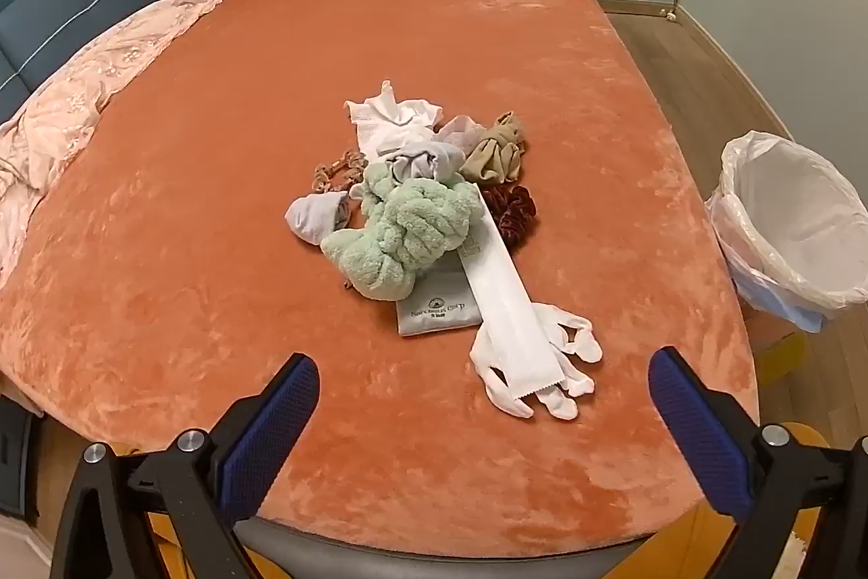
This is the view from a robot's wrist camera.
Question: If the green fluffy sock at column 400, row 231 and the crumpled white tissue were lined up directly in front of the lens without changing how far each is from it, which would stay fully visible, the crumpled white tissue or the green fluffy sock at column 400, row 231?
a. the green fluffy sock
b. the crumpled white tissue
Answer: a

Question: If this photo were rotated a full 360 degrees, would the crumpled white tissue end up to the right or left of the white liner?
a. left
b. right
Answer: a

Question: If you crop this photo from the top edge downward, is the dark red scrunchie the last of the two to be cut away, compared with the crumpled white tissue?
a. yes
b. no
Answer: a

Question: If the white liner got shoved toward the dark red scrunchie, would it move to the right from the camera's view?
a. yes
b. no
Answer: b

